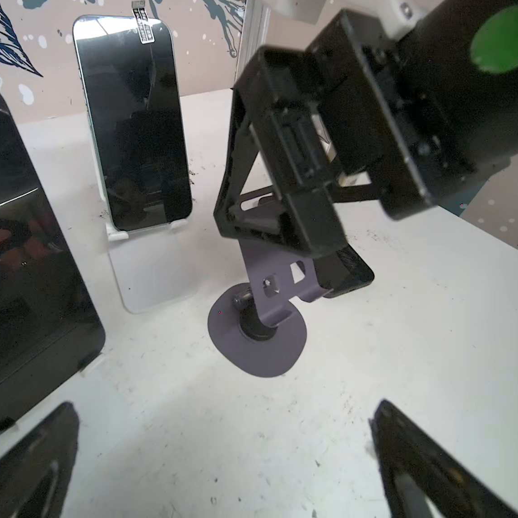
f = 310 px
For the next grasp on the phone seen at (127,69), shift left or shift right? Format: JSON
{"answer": "left"}
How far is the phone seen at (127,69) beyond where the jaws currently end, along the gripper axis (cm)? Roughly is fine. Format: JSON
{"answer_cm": 19}
